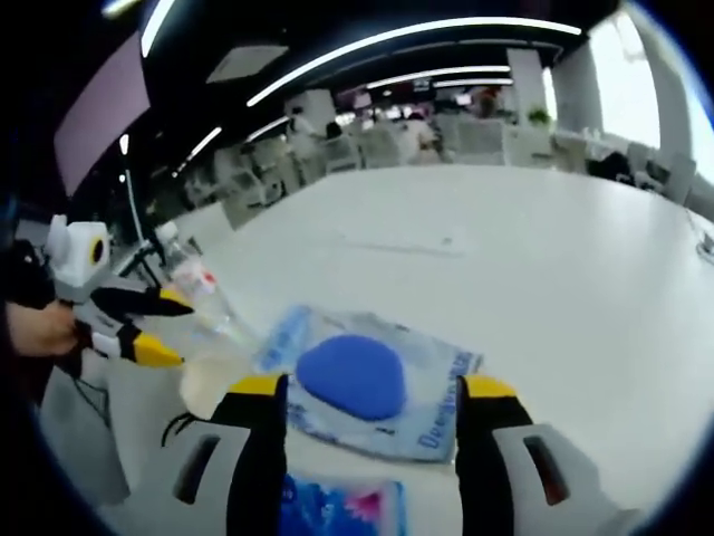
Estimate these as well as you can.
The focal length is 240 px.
(1) How much farther into the scene does the spot at (190, 332) lie than the spot at (460, 329)? Answer in a sentence.
Solution: The offset in depth of the spot at (190, 332) relative to the spot at (460, 329) is 0.098 m.
(2) Camera-to-spot at (380, 96) range? Answer in a sentence.
Solution: The range from the camera to the spot at (380, 96) is 2.677 m.
(3) What is the depth value of the spot at (471, 256)? Tell me briefly.
Solution: The spot at (471, 256) sits 0.314 m from the camera.
(4) Are the camera and the spot at (452, 316) less than 0.6 m apart? True or false?
Solution: true
(5) In terms of distance from the camera, does the spot at (475, 395) exceed the spot at (499, 240)? True or false?
Solution: false
